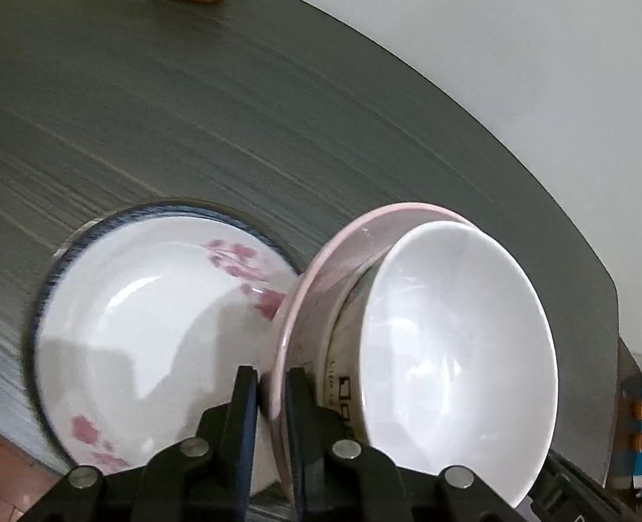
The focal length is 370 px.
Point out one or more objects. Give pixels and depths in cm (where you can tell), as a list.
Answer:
- dark table [161, 108]: 26.0 cm
- white bowl [457, 362]: 15.6 cm
- blue-rimmed plate [90, 238]: 17.9 cm
- pink plate [309, 297]

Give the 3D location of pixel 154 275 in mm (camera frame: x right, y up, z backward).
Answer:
(-98, -8, -203)

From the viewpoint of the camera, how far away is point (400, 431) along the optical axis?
0.146 metres

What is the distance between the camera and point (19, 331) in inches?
6.41

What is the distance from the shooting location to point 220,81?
296mm

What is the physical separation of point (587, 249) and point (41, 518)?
2.473 ft

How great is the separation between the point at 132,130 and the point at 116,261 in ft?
0.392

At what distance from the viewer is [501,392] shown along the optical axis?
147 mm

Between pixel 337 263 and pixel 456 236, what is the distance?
0.047 meters

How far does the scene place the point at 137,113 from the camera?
24.9 centimetres

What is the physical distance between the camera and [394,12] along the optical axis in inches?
15.36

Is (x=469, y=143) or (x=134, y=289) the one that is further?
(x=469, y=143)

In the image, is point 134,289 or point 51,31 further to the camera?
point 51,31

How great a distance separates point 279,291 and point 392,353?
10.1 centimetres

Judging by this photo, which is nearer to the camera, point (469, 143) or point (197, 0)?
point (197, 0)

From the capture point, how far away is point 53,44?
23.3 cm

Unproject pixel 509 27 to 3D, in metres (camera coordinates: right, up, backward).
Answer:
(0.246, 0.290, -0.345)

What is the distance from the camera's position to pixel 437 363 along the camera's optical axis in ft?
0.514
